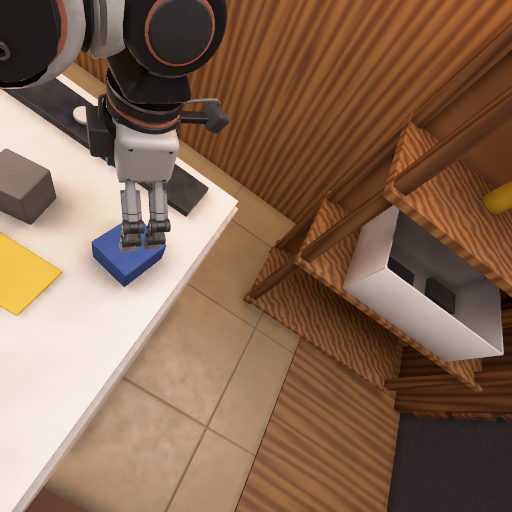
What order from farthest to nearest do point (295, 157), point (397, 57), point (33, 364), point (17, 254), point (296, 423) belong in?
point (295, 157)
point (296, 423)
point (397, 57)
point (17, 254)
point (33, 364)

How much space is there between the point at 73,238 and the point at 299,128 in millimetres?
1258

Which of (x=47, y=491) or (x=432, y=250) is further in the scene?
(x=432, y=250)

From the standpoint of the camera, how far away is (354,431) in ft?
5.06

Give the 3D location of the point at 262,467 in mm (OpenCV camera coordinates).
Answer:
(28, 923, 1296)

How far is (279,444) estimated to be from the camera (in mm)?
1364

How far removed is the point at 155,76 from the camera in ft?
0.71

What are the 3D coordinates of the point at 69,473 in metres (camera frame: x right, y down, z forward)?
(-0.658, 0.767, 1.048)

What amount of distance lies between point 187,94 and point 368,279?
946mm

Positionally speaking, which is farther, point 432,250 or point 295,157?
point 295,157

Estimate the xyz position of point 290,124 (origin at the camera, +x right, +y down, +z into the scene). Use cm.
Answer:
(17.3, -66.0, 149.2)

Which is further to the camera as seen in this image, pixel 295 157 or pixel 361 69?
pixel 295 157

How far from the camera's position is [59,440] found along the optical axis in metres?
0.41

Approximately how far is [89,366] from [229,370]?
40.97 inches

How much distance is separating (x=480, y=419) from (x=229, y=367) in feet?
3.77

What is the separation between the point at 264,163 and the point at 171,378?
1.24m

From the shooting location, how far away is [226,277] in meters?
1.62

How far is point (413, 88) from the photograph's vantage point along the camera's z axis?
3.826 feet

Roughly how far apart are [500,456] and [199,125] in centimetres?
211.0

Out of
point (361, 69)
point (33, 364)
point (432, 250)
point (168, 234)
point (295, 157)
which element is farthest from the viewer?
point (295, 157)

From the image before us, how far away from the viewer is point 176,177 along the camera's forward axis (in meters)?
0.65

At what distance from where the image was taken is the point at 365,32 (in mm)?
1103

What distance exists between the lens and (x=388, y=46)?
3.623 ft
